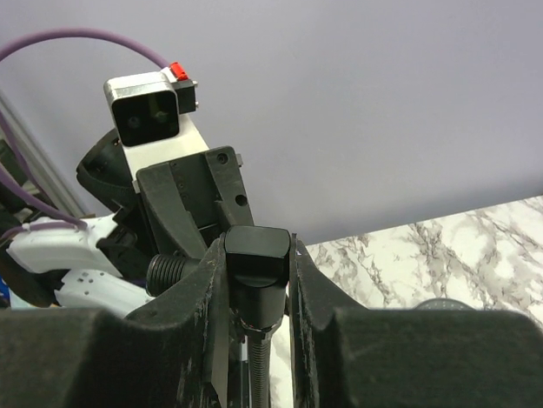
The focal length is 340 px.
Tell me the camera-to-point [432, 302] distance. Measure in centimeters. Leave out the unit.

55.3

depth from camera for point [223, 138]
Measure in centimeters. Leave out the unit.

62.9

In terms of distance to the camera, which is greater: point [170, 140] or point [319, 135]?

point [319, 135]

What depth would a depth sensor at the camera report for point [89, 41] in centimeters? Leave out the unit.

51.8

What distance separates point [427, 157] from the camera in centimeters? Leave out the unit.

68.2

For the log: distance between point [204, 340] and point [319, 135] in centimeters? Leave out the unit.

58.9

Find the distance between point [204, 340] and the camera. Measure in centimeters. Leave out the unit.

7.9

